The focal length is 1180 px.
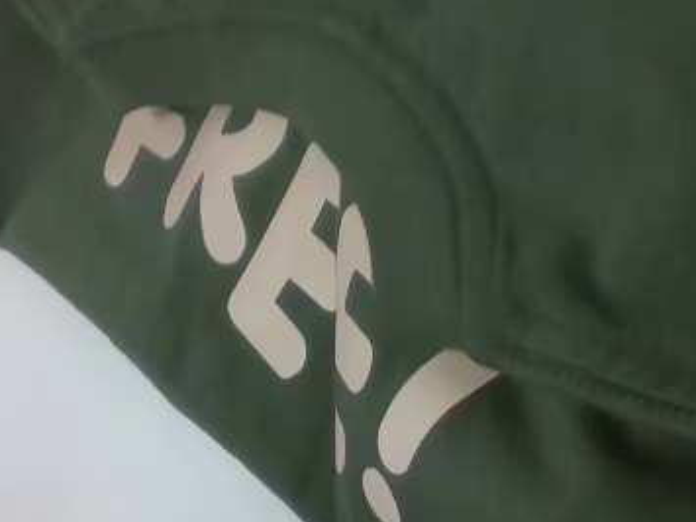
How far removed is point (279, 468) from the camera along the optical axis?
27.9 centimetres

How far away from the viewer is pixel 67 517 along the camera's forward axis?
34.5 centimetres

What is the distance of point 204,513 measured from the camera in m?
0.304

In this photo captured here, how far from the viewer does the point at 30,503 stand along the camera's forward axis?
359 millimetres

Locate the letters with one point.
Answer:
(289, 271)

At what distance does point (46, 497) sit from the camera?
1.161 feet

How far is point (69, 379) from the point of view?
1.165 feet

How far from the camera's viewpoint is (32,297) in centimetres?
37.7
